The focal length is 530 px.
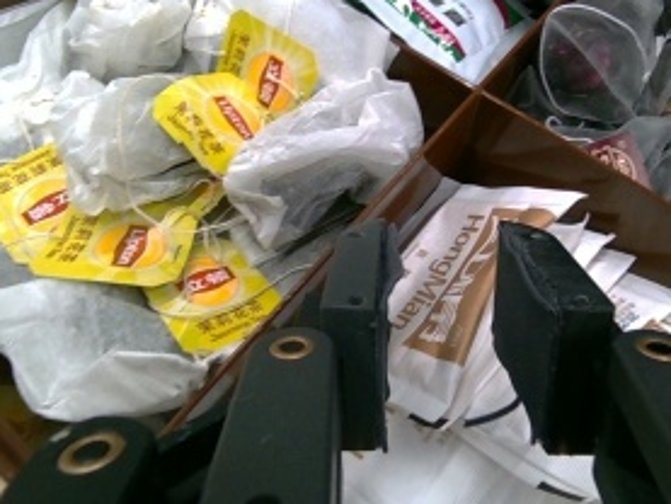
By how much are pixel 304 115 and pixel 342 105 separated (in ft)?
0.034

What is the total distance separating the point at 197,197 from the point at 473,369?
0.270 feet

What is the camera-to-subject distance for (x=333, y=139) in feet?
0.395

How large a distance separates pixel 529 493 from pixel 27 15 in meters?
0.185

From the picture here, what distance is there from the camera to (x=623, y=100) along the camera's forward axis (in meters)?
0.148

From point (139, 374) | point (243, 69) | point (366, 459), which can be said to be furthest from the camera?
point (243, 69)

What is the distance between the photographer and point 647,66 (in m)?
0.155

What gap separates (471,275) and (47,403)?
9.3 centimetres

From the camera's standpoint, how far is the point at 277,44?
145 millimetres

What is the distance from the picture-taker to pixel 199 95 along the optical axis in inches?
5.46

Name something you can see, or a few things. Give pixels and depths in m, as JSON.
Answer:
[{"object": "wooden divider", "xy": [611, 190], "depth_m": 0.129}, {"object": "top white sachet", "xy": [454, 279], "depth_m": 0.130}]

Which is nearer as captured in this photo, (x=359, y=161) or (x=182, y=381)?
(x=182, y=381)

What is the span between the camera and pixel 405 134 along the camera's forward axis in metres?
0.130

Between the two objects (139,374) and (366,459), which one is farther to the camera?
(366,459)

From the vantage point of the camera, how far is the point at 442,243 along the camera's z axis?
14.0 centimetres

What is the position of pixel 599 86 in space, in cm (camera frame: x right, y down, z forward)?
(7.9, -4.9, 14.7)

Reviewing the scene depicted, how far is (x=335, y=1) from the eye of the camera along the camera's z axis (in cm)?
14.4

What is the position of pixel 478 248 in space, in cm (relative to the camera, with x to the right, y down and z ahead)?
(3.7, -0.1, 13.3)
